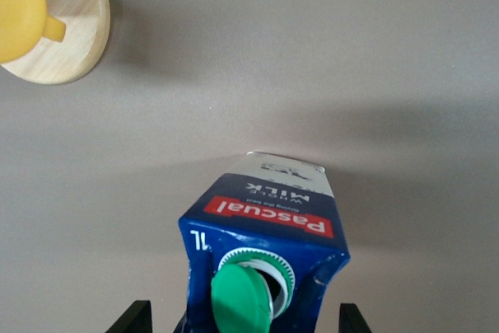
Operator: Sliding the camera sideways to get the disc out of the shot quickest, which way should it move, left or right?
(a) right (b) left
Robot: (a)
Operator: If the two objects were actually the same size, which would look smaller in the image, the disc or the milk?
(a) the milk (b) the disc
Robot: (b)
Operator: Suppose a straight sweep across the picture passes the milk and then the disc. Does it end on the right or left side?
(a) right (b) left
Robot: (b)
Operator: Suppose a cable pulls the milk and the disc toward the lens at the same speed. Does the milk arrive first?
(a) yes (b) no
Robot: (a)
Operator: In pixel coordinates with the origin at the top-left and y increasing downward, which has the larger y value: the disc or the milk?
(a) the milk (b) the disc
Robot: (a)
